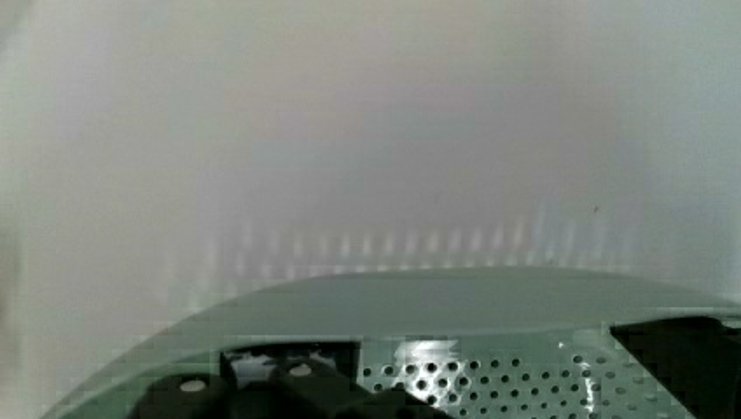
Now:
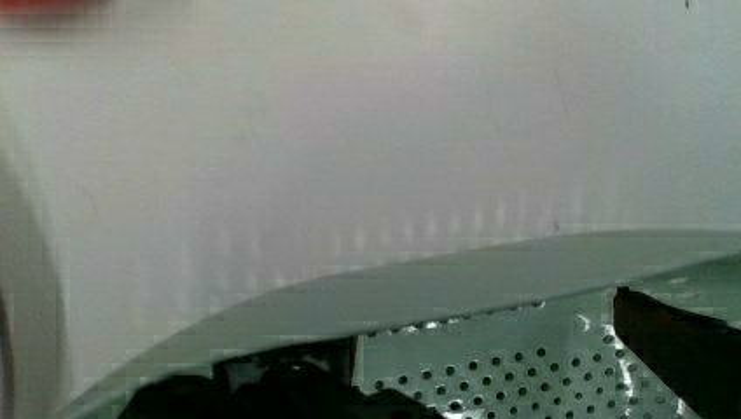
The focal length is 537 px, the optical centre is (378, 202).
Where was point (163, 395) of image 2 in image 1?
on the gripper
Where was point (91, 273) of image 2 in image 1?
out of view
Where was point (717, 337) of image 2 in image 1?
on the gripper
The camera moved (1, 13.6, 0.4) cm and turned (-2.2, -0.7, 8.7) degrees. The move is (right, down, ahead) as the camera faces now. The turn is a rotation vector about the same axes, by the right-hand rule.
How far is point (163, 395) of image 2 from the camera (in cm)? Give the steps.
Match in image 1: it moves with the camera, so can't triangulate
Depth by eye ≈ 9.5 cm
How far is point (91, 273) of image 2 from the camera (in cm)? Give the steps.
Match in image 1: out of view, so can't triangulate
Depth by eye ≈ 20.2 cm
